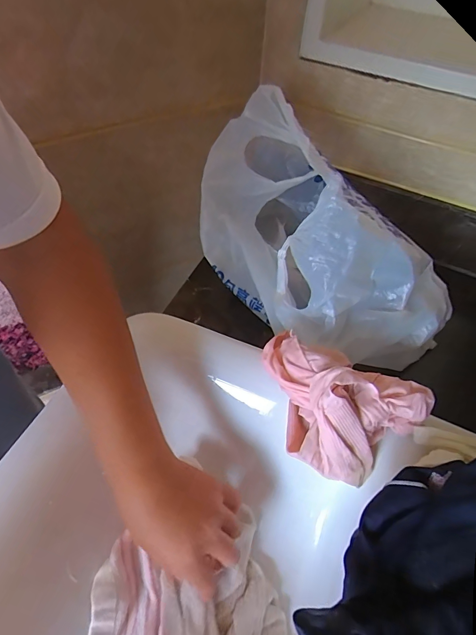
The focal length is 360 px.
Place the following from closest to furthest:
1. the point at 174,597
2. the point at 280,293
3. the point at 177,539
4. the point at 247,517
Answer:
the point at 177,539
the point at 174,597
the point at 247,517
the point at 280,293

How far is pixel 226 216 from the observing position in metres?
0.501

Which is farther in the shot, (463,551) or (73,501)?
(73,501)

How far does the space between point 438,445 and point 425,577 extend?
11.5cm

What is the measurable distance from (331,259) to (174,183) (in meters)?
0.380

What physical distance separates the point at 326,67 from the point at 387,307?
0.373m

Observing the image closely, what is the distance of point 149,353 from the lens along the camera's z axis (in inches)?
15.33

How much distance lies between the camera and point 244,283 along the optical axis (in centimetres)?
47.8

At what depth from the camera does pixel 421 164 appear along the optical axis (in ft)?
1.848

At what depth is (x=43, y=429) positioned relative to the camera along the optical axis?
0.390 m

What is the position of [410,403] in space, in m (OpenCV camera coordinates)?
(0.144, 0.072, 0.302)

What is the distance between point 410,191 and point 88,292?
53.1 cm

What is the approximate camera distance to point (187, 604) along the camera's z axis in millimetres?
316

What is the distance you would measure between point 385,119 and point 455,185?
0.151m

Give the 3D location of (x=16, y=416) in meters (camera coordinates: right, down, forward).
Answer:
(-0.299, 0.134, 0.488)

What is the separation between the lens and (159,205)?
0.658 m

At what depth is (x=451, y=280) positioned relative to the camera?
64.1 centimetres

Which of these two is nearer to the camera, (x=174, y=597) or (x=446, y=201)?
(x=174, y=597)

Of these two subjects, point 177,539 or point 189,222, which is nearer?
point 177,539

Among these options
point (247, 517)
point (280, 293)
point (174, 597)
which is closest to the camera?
point (174, 597)

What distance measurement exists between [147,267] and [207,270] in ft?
0.818

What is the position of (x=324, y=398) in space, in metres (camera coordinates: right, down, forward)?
(0.068, 0.064, 0.286)

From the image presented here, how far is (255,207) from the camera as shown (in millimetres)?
506
